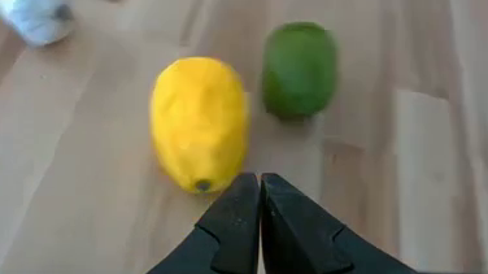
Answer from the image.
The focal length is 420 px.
> How wide is the green fruit @ x=300, y=73, for grasping purposes? (in cm) A rough figure will do.
4 cm.
> Where along the depth axis is the green fruit @ x=300, y=73, counting from the camera? (in cm) A rough figure will do.
21 cm.
